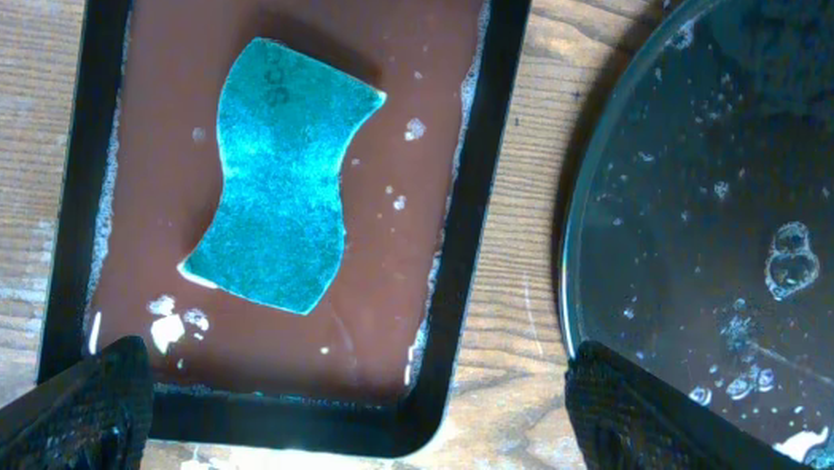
> For a straight-on approach to the small dark-red tray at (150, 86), what lateral and vertical repositioning does the gripper need first? Round it. Use a full sentence.
Aligning the claw with the small dark-red tray in the gripper frame takes 10 cm to the left and 0 cm up.
> tcp to the teal sponge along the approach axis, how far
Round it. Use a full sentence.
Counting only the direction the gripper points, the teal sponge is ahead of the jaw tips by 15 cm.
> How far is the small dark-red tray beyond where the jaws currently end, along the gripper axis? Round it. Use a full sentence.
For the fingertips to be even with the small dark-red tray, the arm must advance 17 cm.
